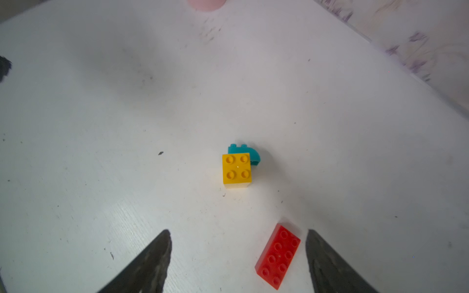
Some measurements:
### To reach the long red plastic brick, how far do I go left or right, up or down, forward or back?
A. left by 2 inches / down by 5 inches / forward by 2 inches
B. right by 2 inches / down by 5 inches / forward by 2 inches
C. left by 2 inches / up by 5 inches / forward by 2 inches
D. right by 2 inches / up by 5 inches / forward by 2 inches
B

